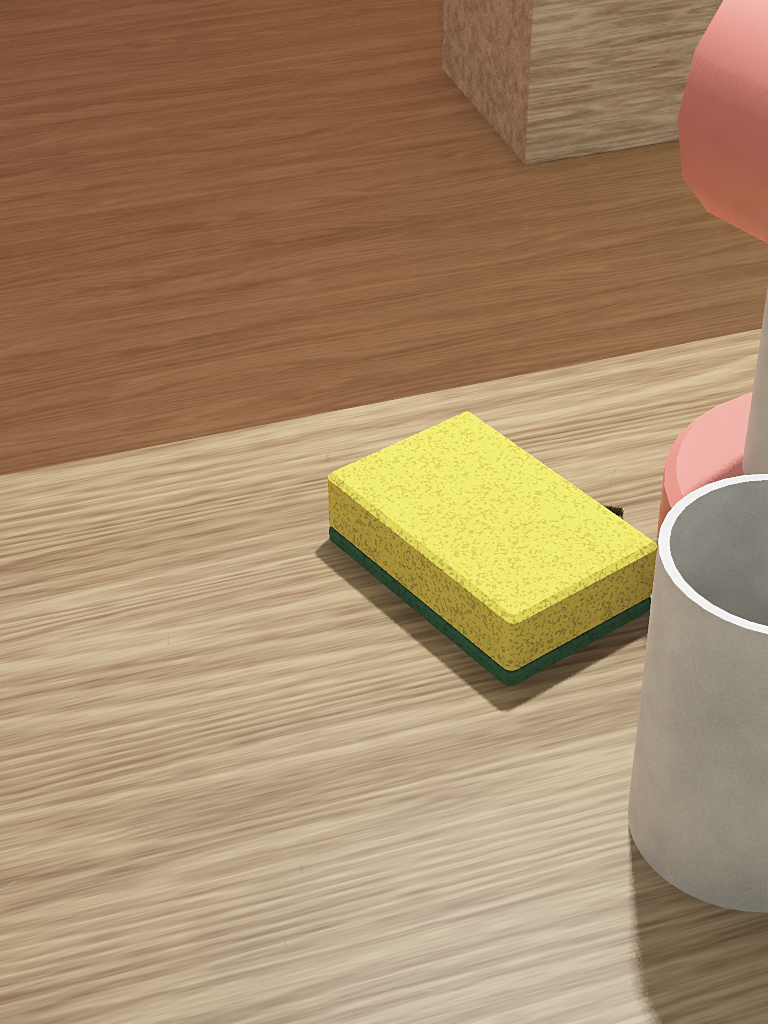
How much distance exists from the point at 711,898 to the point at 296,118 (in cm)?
232.2

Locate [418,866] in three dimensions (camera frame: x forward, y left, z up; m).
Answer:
(0.564, -0.010, -0.107)

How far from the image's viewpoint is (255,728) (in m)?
0.612

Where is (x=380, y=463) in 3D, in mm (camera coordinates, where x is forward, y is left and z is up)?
(676, 1, 18)

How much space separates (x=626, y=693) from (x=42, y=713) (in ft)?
0.639

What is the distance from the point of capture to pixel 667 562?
509mm

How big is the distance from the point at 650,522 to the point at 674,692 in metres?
0.185

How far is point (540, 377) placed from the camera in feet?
2.545

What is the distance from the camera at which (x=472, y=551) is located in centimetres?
63.5

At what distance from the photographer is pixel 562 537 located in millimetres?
641

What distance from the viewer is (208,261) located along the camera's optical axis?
7.952 feet

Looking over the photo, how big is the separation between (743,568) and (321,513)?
0.642 feet

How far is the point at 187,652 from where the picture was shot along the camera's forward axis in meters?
0.641

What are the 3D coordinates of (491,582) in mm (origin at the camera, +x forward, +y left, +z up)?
(622, -36, -24)

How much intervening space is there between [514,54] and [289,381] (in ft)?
2.232

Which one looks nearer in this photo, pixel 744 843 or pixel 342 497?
pixel 744 843

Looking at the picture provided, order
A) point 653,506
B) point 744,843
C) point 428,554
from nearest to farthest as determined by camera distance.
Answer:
1. point 744,843
2. point 428,554
3. point 653,506

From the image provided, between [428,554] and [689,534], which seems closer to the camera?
[689,534]

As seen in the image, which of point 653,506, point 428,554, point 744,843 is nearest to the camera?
point 744,843

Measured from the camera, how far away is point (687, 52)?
2.608 metres

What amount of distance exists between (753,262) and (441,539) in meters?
1.868

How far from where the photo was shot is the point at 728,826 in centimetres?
53.2
